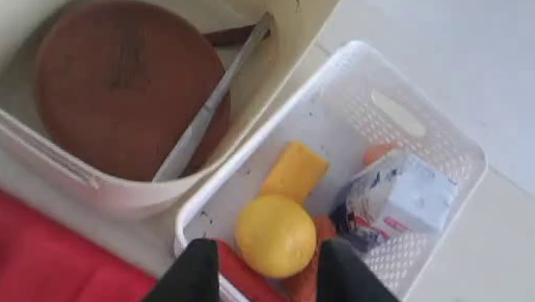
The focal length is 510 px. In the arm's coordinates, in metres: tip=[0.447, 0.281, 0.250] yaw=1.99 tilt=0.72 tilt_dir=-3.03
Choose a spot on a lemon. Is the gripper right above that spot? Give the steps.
Lemon: at (276, 235)
Where the gripper would land: (159, 296)
Gap right in the picture ≈ 0.070 m
Gap up in the picture ≈ 0.040 m
Picture right, in the arm's axes = (cos(yaw), sin(yaw)) = (cos(1.99), sin(1.99)) = (-0.407, 0.913)
Picture up, in the arm's axes = (-sin(yaw), cos(yaw)) = (-0.913, -0.407)
Move = gap right * picture right + gap up * picture up = 0.070 * (-0.407, 0.913) + 0.040 * (-0.913, -0.407) = (-0.065, 0.048) m
New position = tip + move = (0.447, 0.281) + (-0.065, 0.048) = (0.382, 0.329) m
Length of the move = sqrt((-0.065)^2 + 0.048^2) = 0.081 m
Lined up (within 0.02 m)? 0.081 >= 0.02, so no
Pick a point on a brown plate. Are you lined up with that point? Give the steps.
Brown plate: at (128, 86)
Where the gripper would land: (159, 296)
Gap right in the picture ≈ -0.038 m
Gap up in the picture ≈ 0.151 m
Picture right, in the arm's axes = (cos(yaw), sin(yaw)) = (cos(1.99), sin(1.99)) = (-0.407, 0.913)
Picture up, in the arm's axes = (-sin(yaw), cos(yaw)) = (-0.913, -0.407)
Move = gap right * picture right + gap up * picture up = -0.038 * (-0.407, 0.913) + 0.151 * (-0.913, -0.407) = (-0.122, -0.096) m
New position = tip + move = (0.447, 0.281) + (-0.122, -0.096) = (0.325, 0.185) m
Length of the move = sqrt((-0.122)^2 + (-0.096)^2) = 0.155 m
Lined up (within 0.02 m)? 0.155 >= 0.02, so no
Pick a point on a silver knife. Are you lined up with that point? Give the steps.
Silver knife: at (211, 108)
Where the gripper would land: (159, 296)
Gap right in the picture ≈ 0.027 m
Gap up in the picture ≈ 0.141 m
Picture right, in the arm's axes = (cos(yaw), sin(yaw)) = (cos(1.99), sin(1.99)) = (-0.407, 0.913)
Picture up, in the arm's axes = (-sin(yaw), cos(yaw)) = (-0.913, -0.407)
Move = gap right * picture right + gap up * picture up = 0.027 * (-0.407, 0.913) + 0.141 * (-0.913, -0.407) = (-0.140, -0.033) m
New position = tip + move = (0.447, 0.281) + (-0.140, -0.033) = (0.307, 0.248) m
Length of the move = sqrt((-0.140)^2 + (-0.033)^2) = 0.144 m
Lined up (within 0.02 m)? 0.144 >= 0.02, so no
